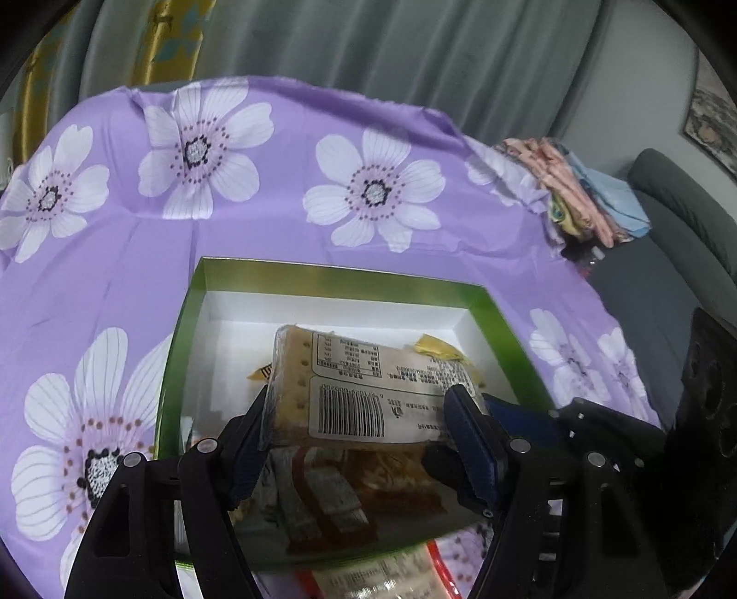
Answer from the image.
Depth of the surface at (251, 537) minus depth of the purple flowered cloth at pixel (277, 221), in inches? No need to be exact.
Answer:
-11
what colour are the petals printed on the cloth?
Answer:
The petals are white.
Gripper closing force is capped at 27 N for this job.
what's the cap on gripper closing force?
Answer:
The closing force is capped at 27 N.
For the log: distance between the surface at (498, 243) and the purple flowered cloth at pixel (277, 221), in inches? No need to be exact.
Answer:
15
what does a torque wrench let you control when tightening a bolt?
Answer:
How much torque is applied
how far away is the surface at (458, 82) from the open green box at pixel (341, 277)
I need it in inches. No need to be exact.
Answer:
39
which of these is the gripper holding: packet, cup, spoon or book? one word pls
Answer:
Packet
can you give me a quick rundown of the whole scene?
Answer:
A black gripper is holding a clear packet with a barcode label over an open box with green edges. The box has more wrapped packets in it and sits on a purple cloth with big white flowers. Behind it there are grey curtains, a pile of folded fabric and a dark grey sofa.
